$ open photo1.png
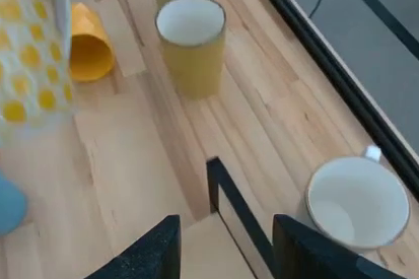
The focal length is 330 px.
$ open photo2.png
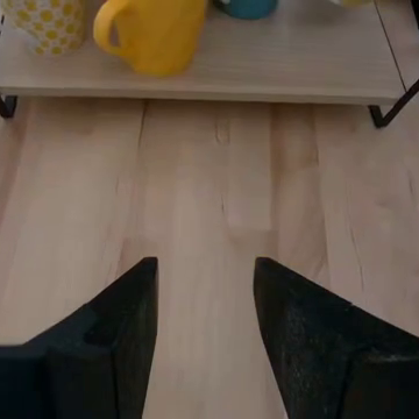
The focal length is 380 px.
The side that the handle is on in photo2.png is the left.
